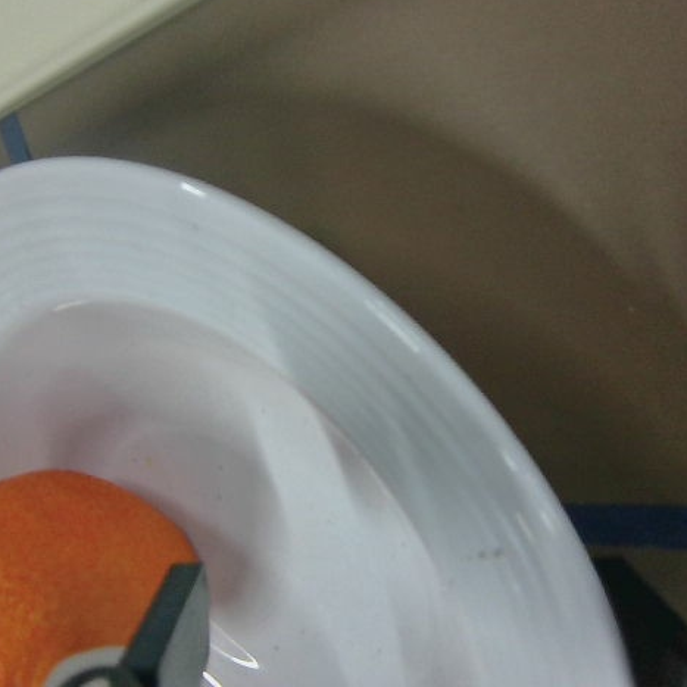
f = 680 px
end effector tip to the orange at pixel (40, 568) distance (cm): 8.2
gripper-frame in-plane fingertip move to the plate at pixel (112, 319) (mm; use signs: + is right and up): -67, 62
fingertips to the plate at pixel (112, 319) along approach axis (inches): 0.4
